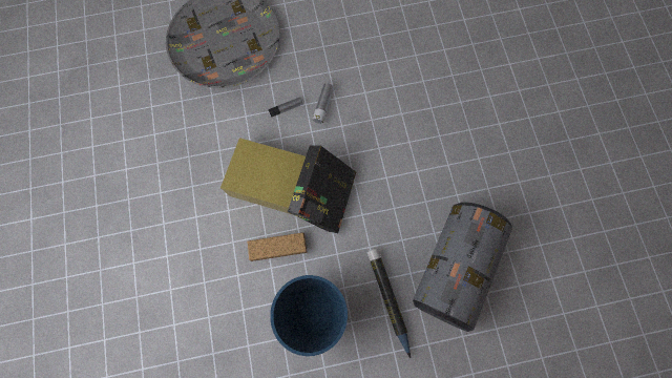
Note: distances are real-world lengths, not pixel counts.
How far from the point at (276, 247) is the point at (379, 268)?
11.8 centimeters
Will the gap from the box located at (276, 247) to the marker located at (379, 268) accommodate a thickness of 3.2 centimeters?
Yes
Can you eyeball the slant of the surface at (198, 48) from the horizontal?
0°
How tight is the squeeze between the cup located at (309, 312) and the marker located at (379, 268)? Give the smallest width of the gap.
5.1 centimeters
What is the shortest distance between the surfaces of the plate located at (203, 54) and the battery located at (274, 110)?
4.6 centimeters
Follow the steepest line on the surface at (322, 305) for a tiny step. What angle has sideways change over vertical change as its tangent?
90°
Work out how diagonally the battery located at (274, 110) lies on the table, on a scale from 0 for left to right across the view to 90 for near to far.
23°
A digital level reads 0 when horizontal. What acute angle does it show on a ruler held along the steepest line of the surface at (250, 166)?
0°
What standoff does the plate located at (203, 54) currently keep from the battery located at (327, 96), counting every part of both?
7.5 centimeters
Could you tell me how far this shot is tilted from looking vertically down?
15°
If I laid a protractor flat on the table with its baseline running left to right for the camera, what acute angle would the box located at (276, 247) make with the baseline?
9°
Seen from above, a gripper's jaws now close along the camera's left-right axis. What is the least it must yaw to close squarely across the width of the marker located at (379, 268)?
16°
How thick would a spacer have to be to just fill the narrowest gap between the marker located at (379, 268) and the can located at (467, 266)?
1.8 centimeters
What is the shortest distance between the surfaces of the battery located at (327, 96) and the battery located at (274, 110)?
1.8 centimeters
